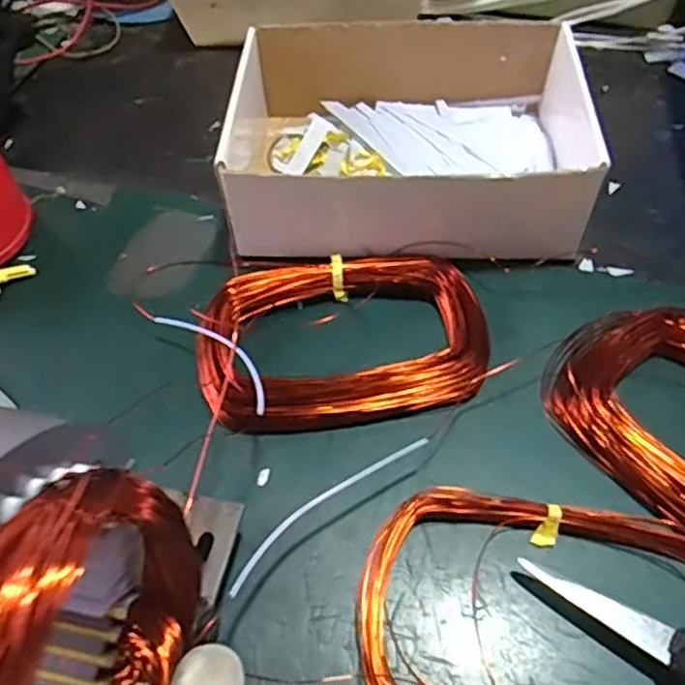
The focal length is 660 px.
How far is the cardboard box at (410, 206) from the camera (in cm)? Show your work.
Endpoints: (214, 154), (609, 154)
True span ≈ 28.7 cm
Apparent span = 609 - 214 = 395 px
Depth = focal length * true span / apparent span = 660 * 28.7 / 395 = 48.0 cm
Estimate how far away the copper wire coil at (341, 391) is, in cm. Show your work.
Endpoints: (196, 360), (487, 327)
True span ≈ 18.1 cm
Apparent span = sqrt((487 - 196)^2 + (360 - 327)^2) = 293 px
Depth = focal length * true span / apparent span = 660 * 18.1 / 293 = 40.8 cm
